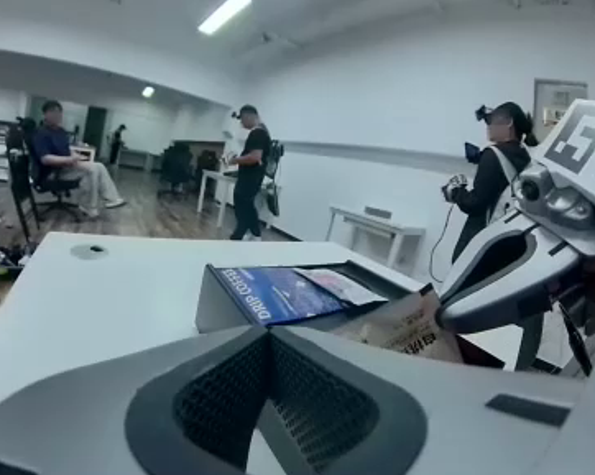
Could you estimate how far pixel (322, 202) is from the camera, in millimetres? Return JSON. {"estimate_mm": 3237}
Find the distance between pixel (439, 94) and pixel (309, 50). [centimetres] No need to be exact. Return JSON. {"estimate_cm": 215}
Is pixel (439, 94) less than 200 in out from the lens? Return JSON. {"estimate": true}
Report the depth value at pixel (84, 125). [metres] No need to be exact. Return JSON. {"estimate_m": 3.33}
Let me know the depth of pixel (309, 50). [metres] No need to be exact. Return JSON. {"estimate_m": 3.16}
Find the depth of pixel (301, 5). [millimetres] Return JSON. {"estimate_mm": 2479}
